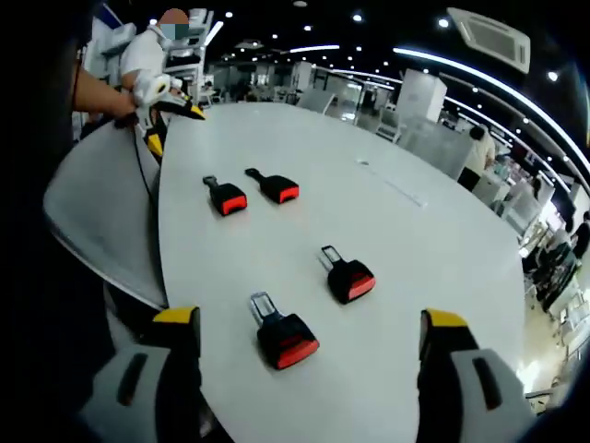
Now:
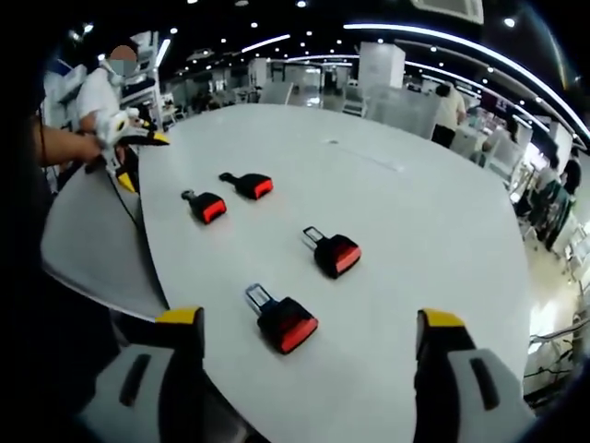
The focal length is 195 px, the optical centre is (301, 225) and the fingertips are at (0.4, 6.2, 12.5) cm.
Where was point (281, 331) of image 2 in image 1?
[280, 347]
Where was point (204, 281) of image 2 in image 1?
[208, 277]
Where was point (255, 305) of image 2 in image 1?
[258, 314]
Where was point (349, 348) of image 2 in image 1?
[345, 375]
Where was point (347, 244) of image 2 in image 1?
[364, 272]
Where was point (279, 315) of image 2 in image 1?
[282, 330]
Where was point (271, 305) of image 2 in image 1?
[275, 318]
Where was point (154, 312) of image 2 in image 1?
[149, 293]
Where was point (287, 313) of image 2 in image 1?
[290, 330]
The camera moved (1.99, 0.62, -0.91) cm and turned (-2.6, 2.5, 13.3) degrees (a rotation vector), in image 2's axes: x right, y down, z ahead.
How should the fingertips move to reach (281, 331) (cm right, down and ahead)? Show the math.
In image 1: (280, 347)
Lens distortion: too large to triangulate
Depth by eye: about 16.7 cm
Right of the camera: about -2.0 cm
Down from the camera: about 10.1 cm
Offset = (right, down, depth) - fingertips = (-2.0, 10.1, 16.7) - (0.4, 6.2, 12.5) = (-2.4, 3.9, 4.2) cm
Between the fingers? no
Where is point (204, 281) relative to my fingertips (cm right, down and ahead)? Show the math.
In image 1: (208, 277)
Lens distortion: too large to triangulate
Depth by eye: about 22.8 cm
Right of the camera: about -12.9 cm
Down from the camera: about 7.5 cm
Offset = (right, down, depth) - fingertips = (-12.9, 7.5, 22.8) - (0.4, 6.2, 12.5) = (-13.3, 1.3, 10.3) cm
Between the fingers? no
